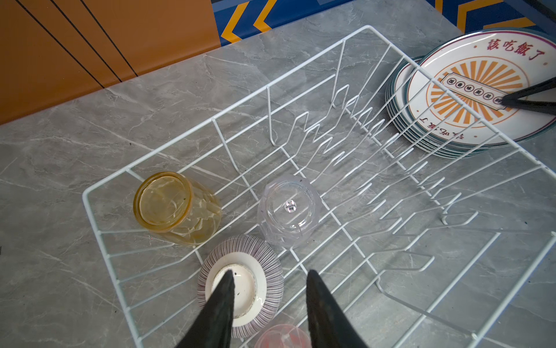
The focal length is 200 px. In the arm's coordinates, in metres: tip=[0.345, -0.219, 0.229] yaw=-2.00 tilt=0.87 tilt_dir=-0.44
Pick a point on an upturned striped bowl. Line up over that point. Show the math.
Upturned striped bowl: at (271, 271)
Spot straight below the gripper: (267, 270)
Error right in the image ≈ 0.005 m
Error up in the image ≈ -0.001 m
Image right, in the arm's axes = (cos(yaw), sin(yaw)) = (cos(-2.00), sin(-2.00)) = (-0.416, -0.909)
Image up, in the arm's axes = (-sin(yaw), cos(yaw)) = (0.909, -0.416)
Move = error right * image right + error up * image up = 0.005 * (-0.416, -0.909) + (-0.001) * (0.909, -0.416) = (-0.003, -0.004) m
Goal = tip + move = (0.345, -0.219) + (-0.003, -0.004) = (0.342, -0.223) m
Length of the move = sqrt((-0.003)^2 + (-0.004)^2) = 0.005 m
Lined up before the move (within 0.02 m)? 0.005 < 0.02, so yes
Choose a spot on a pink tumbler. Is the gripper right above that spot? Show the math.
Pink tumbler: at (279, 335)
Spot straight below the gripper: (267, 270)
Error right in the image ≈ 0.018 m
Error up in the image ≈ -0.078 m
Image right, in the arm's axes = (cos(yaw), sin(yaw)) = (cos(-2.00), sin(-2.00)) = (-0.416, -0.909)
Image up, in the arm's axes = (-sin(yaw), cos(yaw)) = (0.909, -0.416)
Move = error right * image right + error up * image up = 0.018 * (-0.416, -0.909) + (-0.078) * (0.909, -0.416) = (-0.078, 0.016) m
Goal = tip + move = (0.345, -0.219) + (-0.078, 0.016) = (0.267, -0.203) m
Length of the move = sqrt((-0.078)^2 + 0.016^2) = 0.080 m
Lined up (within 0.02 m)? 0.080 >= 0.02, so no
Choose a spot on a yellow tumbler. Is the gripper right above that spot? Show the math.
Yellow tumbler: at (168, 201)
Spot straight below the gripper: (267, 270)
Error right in the image ≈ -0.108 m
Error up in the image ≈ 0.065 m
Image right, in the arm's axes = (cos(yaw), sin(yaw)) = (cos(-2.00), sin(-2.00)) = (-0.416, -0.909)
Image up, in the arm's axes = (-sin(yaw), cos(yaw)) = (0.909, -0.416)
Move = error right * image right + error up * image up = -0.108 * (-0.416, -0.909) + 0.065 * (0.909, -0.416) = (0.104, 0.071) m
Goal = tip + move = (0.345, -0.219) + (0.104, 0.071) = (0.449, -0.148) m
Length of the move = sqrt(0.104^2 + 0.071^2) = 0.126 m
Lined up (within 0.02 m)? 0.126 >= 0.02, so no
